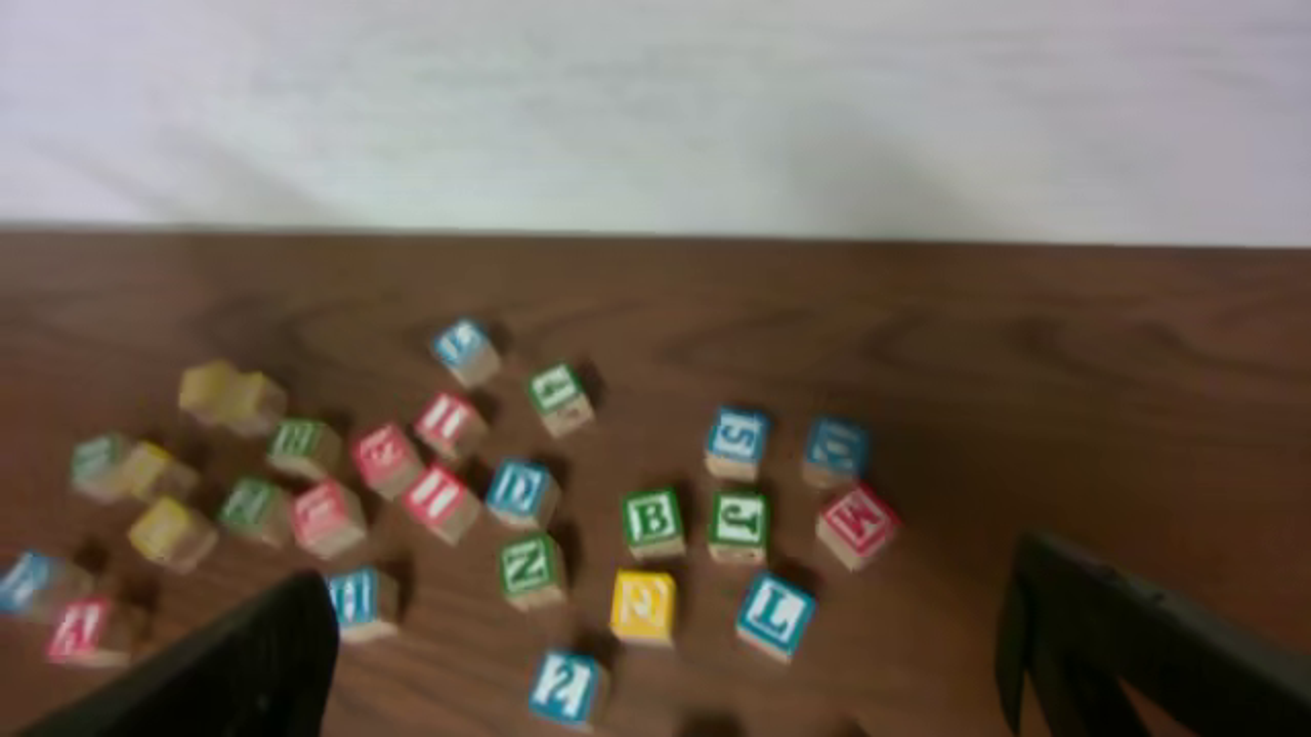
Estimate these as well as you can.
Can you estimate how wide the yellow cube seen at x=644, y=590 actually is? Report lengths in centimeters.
3.2 cm
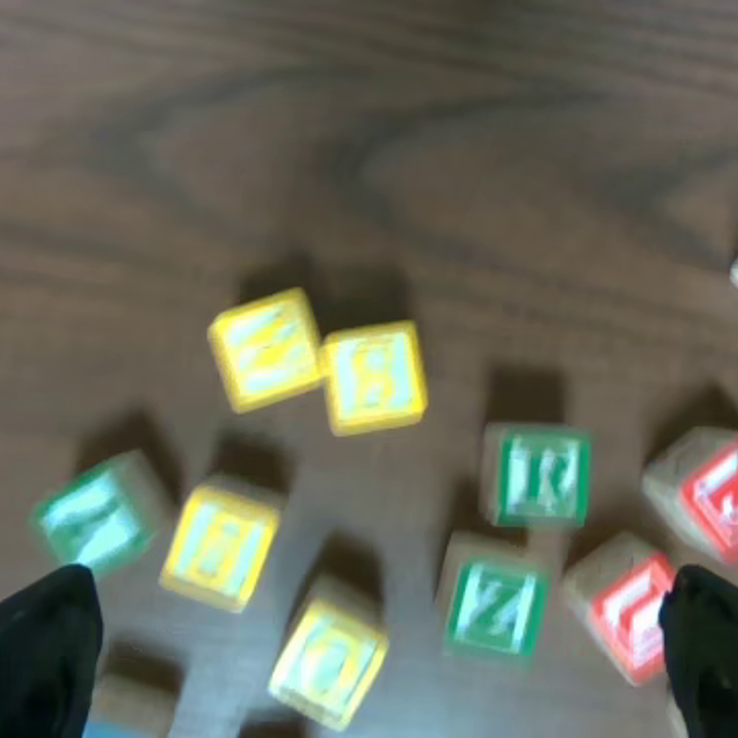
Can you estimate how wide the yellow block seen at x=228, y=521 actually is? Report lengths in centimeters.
2.9 cm
